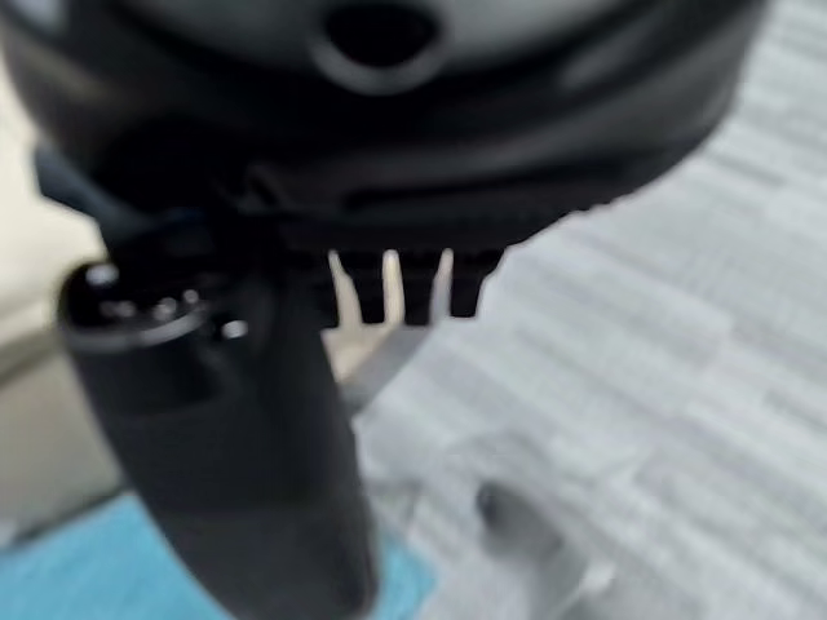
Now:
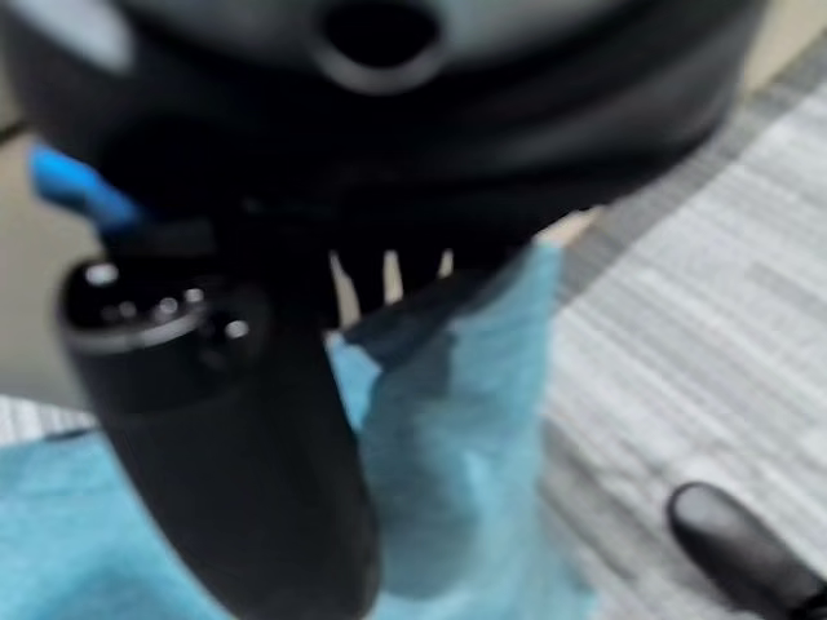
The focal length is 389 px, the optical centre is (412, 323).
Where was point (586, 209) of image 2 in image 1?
on the gripper
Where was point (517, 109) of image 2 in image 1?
on the gripper
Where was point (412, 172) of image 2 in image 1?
on the gripper
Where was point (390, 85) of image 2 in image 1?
on the gripper
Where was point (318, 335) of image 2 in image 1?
on the gripper
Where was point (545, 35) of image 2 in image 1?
on the gripper
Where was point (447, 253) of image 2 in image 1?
on the gripper
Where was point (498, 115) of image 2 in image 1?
on the gripper
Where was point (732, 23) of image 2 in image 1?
on the gripper
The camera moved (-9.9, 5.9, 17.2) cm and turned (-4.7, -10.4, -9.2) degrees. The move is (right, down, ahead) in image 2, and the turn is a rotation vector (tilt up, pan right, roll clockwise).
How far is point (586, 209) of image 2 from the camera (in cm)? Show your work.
In image 1: it moves with the camera, so can't triangulate
Depth by eye ≈ 6.8 cm
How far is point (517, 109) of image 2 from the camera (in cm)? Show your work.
In image 1: it moves with the camera, so can't triangulate
Depth by eye ≈ 5.0 cm
